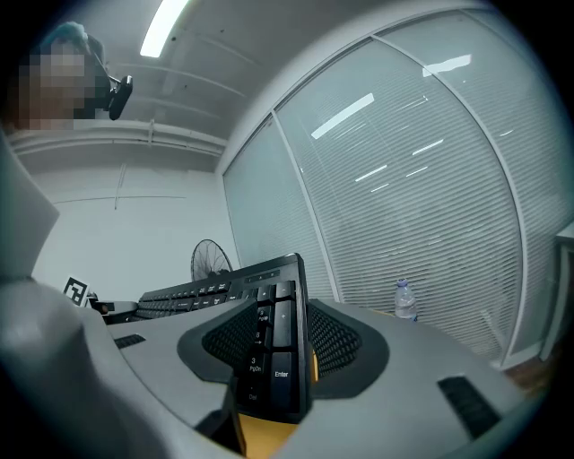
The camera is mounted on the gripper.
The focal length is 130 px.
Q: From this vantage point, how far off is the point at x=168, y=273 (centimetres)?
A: 109.6 cm
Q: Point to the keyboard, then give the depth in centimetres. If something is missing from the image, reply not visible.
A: x=273, y=350, 8.8 cm
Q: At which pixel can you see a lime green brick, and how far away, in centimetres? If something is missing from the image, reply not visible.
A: not visible
